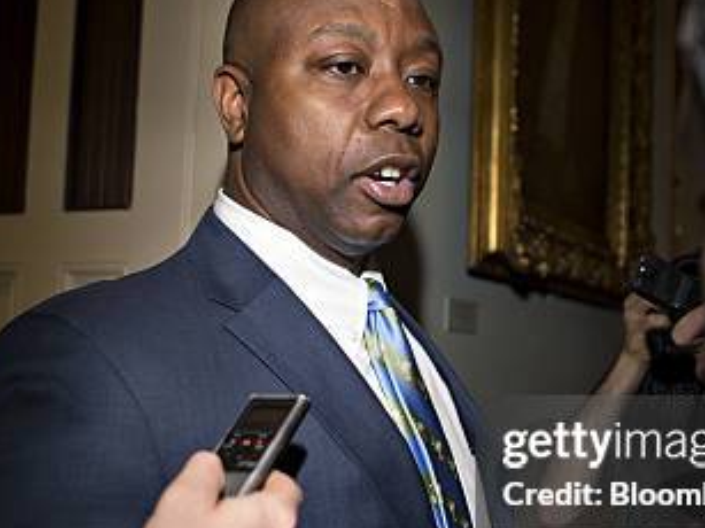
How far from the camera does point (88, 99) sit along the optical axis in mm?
2367

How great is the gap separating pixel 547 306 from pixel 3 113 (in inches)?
54.0

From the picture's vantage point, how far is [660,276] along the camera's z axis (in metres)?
1.32

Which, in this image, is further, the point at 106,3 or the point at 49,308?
the point at 106,3

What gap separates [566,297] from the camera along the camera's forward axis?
2932mm

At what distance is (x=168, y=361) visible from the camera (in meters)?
1.00

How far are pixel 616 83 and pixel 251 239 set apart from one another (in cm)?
221

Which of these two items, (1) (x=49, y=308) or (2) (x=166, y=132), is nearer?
(1) (x=49, y=308)

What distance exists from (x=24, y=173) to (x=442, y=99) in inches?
35.2

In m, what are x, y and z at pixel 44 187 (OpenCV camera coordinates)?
(-0.64, -0.16, 2.37)

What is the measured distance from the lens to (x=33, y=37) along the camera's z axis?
2425 mm

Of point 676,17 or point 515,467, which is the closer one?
point 515,467

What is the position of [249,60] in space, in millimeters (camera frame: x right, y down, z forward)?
(-125, -245, 1373)

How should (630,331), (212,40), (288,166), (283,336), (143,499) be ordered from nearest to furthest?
(143,499) → (283,336) → (288,166) → (630,331) → (212,40)

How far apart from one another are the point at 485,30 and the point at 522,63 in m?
0.17

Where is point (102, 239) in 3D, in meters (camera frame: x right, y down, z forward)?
(-0.51, -0.05, 2.30)

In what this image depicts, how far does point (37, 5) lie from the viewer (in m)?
2.43

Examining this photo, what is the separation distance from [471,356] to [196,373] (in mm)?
1490

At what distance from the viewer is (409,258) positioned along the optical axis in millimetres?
2235

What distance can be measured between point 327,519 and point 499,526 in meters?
0.33

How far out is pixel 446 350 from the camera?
2.33 meters

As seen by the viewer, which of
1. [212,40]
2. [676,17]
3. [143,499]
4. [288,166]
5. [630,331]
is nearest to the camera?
[143,499]

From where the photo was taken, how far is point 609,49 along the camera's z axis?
323cm
